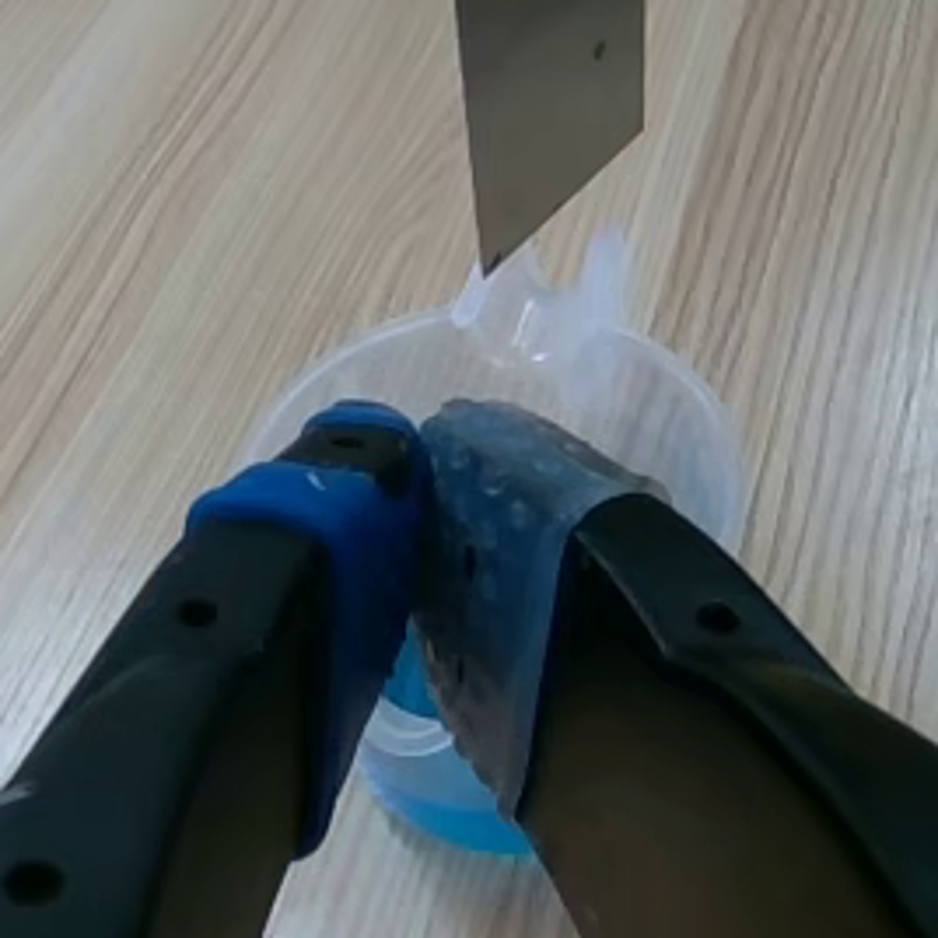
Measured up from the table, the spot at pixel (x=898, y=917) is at 21.8 centimeters.
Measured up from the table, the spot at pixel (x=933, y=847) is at 21.6 centimeters.
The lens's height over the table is 28.1 centimeters.
